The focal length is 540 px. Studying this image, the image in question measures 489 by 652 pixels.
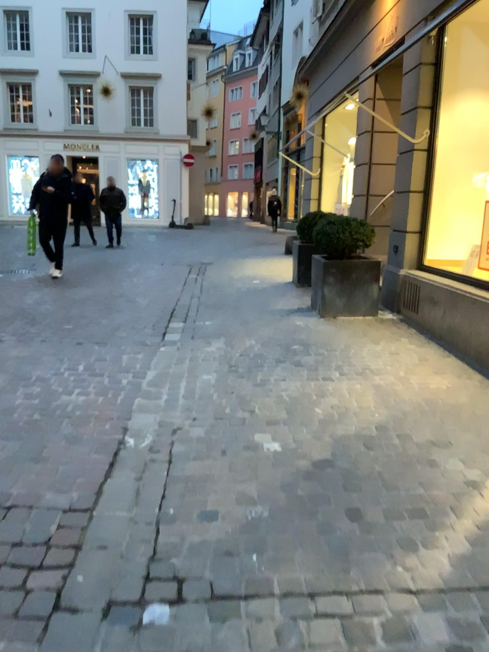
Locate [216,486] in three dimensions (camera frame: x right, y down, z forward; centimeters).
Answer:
(-12, 73, 236)

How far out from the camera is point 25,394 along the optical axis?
3256mm

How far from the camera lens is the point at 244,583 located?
177 cm

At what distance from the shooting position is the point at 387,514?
2148mm

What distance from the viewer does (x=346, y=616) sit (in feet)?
5.35

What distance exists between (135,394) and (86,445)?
728mm

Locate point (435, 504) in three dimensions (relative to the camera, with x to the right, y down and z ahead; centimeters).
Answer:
(78, 76, 222)

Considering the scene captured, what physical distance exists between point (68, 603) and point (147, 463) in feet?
2.99

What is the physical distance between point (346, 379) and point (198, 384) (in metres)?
1.00

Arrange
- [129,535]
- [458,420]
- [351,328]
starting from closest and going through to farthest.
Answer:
1. [129,535]
2. [458,420]
3. [351,328]

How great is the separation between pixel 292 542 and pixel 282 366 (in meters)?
2.04

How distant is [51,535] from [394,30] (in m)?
3.84

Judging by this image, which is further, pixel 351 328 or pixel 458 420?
pixel 351 328

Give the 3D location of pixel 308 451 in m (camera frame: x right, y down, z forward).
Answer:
(0.32, 0.65, 2.68)

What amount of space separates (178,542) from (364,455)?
106cm

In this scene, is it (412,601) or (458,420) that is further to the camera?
(458,420)

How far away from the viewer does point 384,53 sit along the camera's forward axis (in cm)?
408

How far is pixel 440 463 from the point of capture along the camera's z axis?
2.56 m

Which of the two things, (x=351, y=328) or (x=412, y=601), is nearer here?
(x=412, y=601)

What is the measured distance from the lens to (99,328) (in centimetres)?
482

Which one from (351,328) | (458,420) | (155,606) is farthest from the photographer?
(351,328)

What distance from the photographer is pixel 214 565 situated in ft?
6.08

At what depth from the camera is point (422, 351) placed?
4.34 m
